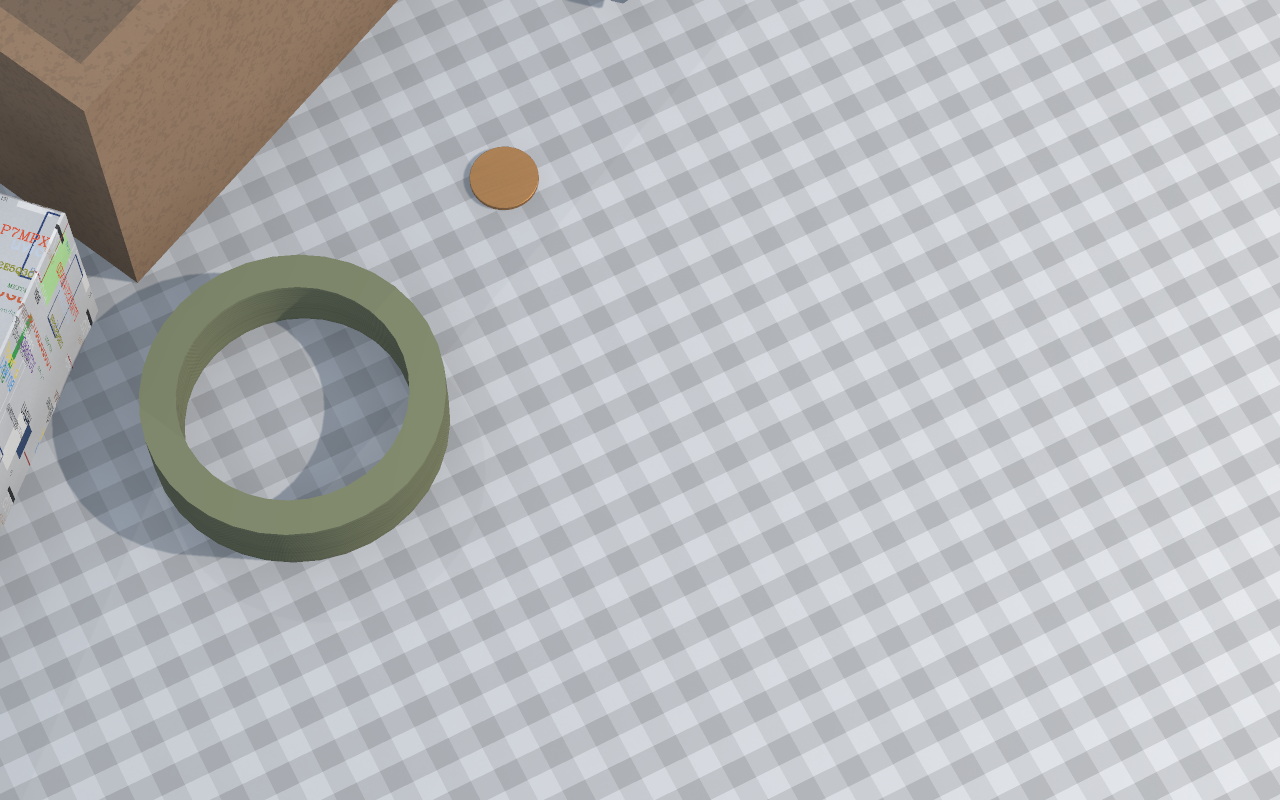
Judging by the image, how wide do you think the coin at (504,178) is? Answer in centimeters.
2.4 cm
Tell me how wide the roll of tape at (251,309) is. Answer in centimeters.
9.9 cm
